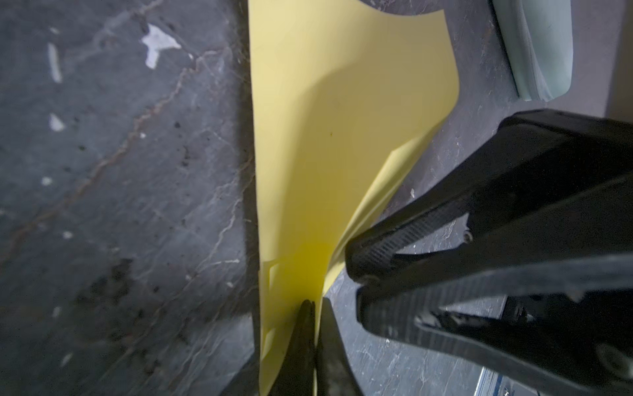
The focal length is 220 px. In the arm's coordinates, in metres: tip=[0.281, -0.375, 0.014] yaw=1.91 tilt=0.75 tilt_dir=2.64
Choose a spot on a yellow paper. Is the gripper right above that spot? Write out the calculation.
Yellow paper: at (339, 40)
Going straight down, the gripper lands at: (307, 310)
Offset right in the image ≈ 0.009 m
Offset up in the image ≈ 0.108 m
Image right, in the arm's axes = (cos(yaw), sin(yaw)) = (cos(1.91), sin(1.91)) = (-0.333, 0.943)
Image up, in the arm's axes = (-sin(yaw), cos(yaw)) = (-0.943, -0.333)
Move = offset right × image right + offset up × image up = 0.009 × (-0.333, 0.943) + 0.108 × (-0.943, -0.333) = (-0.105, -0.027) m
New position = tip + move = (0.281, -0.375) + (-0.105, -0.027) = (0.176, -0.402) m
Distance to move = √((-0.105)² + (-0.027)²) = 0.108 m
Lined up (within 0.02 m)? 0.108 ≥ 0.02, so no
